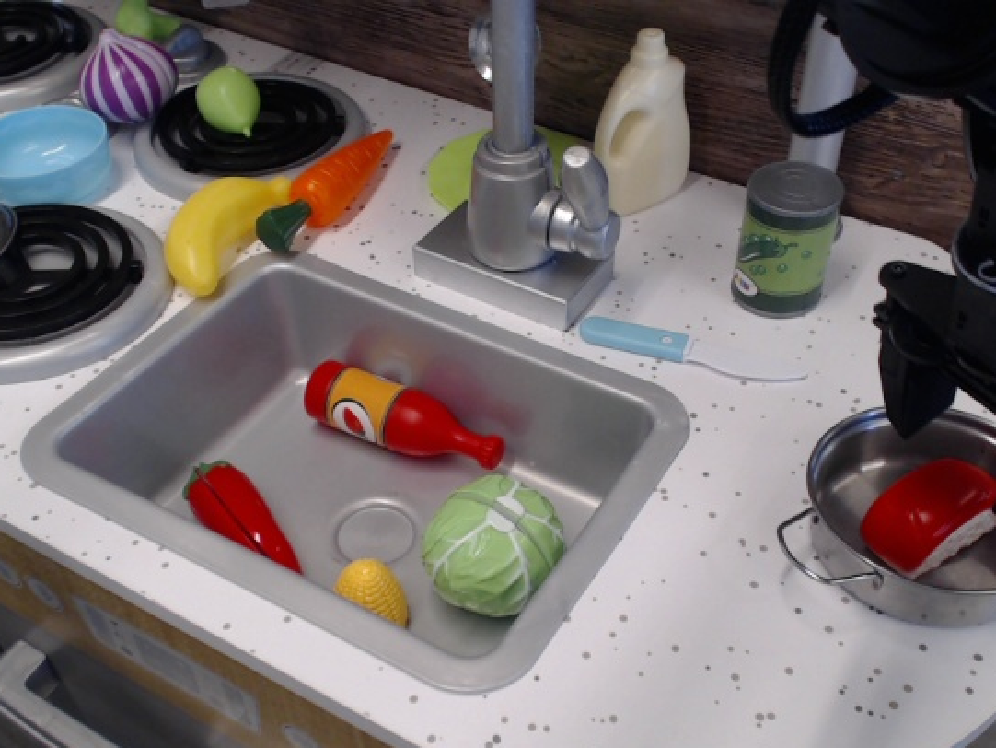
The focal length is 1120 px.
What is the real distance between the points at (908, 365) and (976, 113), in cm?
11.0
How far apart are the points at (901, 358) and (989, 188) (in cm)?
9.1
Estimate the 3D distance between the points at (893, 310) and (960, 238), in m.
0.07
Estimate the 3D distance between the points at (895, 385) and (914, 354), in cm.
2.0
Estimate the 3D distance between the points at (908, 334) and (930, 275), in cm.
2.2
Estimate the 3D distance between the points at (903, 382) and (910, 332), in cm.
2.0
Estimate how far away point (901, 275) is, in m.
0.40
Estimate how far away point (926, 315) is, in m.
0.39
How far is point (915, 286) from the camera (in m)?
0.40
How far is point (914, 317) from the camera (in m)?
0.40
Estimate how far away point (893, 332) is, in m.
0.40
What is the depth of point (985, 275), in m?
0.33
